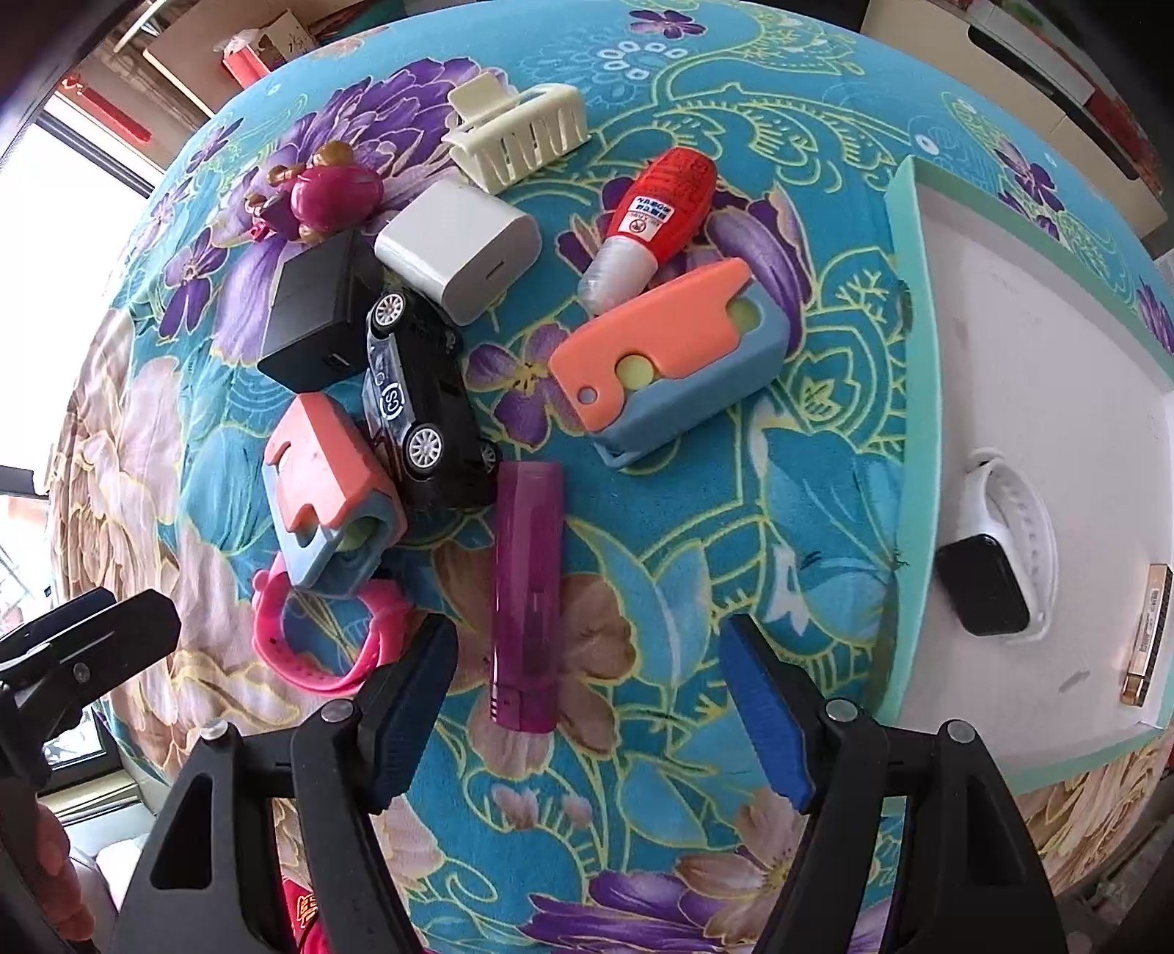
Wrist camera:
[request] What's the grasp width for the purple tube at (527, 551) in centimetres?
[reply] 1.8 centimetres
